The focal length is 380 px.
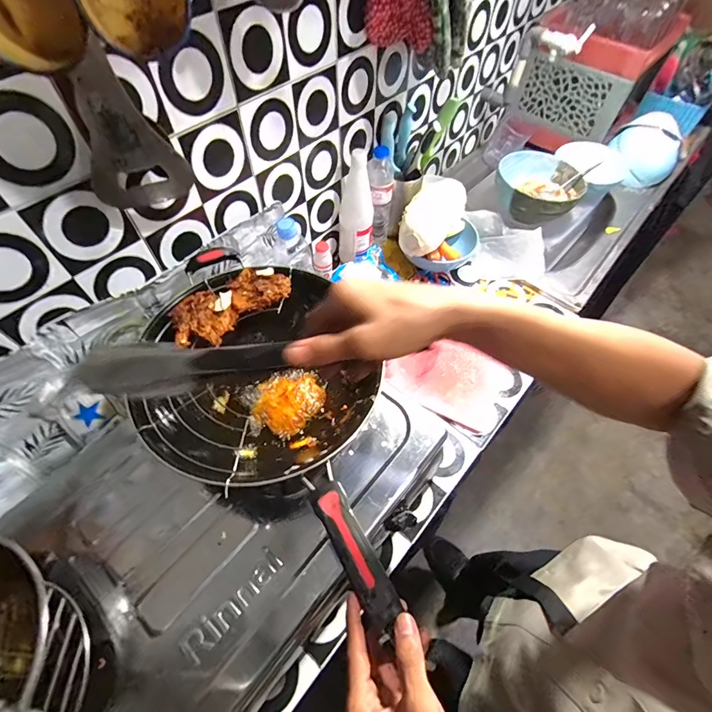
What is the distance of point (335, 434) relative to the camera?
49.6 cm

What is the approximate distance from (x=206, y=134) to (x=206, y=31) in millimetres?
109

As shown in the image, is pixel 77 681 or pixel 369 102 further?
pixel 369 102

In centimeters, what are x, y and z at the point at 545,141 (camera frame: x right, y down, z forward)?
(53.9, -60.9, 108.5)

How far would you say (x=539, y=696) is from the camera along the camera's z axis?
1.250 ft

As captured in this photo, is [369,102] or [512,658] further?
[369,102]

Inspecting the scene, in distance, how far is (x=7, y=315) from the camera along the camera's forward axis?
0.451 meters

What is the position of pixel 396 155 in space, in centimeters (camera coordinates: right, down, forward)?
(8.5, -41.9, 79.6)

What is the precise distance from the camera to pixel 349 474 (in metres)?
0.527

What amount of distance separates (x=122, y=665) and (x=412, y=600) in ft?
3.338

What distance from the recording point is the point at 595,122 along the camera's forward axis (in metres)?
0.974

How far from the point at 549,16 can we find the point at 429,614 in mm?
1667

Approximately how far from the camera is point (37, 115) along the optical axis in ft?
1.224

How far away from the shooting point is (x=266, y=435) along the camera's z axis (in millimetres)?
510

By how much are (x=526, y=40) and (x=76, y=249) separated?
0.989 m

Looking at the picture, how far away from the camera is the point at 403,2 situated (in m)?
0.542

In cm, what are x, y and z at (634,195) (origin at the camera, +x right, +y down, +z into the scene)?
(76.7, -44.3, 105.1)

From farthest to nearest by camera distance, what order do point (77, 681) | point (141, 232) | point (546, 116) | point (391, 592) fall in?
point (546, 116), point (141, 232), point (77, 681), point (391, 592)

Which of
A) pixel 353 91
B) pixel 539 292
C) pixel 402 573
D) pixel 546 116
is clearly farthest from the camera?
pixel 402 573

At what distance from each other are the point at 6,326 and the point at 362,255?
61.3cm

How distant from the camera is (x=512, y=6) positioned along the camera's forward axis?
0.809m

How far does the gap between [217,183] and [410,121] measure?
44.6 centimetres

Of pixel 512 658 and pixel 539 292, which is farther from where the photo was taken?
pixel 539 292
